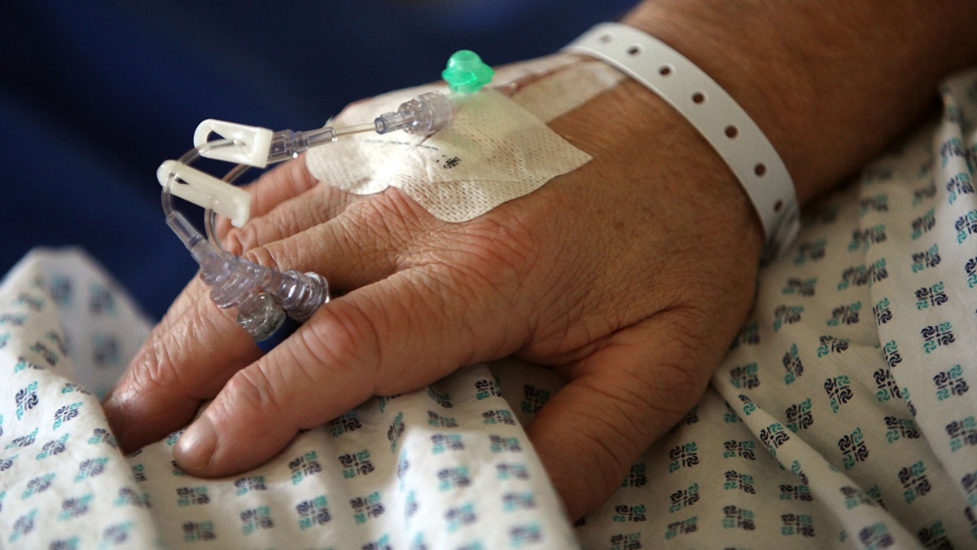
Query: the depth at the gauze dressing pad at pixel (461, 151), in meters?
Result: about 0.256 m
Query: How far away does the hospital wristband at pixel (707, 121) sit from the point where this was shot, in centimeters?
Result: about 28.0 cm
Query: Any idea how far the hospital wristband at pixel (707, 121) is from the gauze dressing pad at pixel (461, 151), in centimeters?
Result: about 7.0 cm
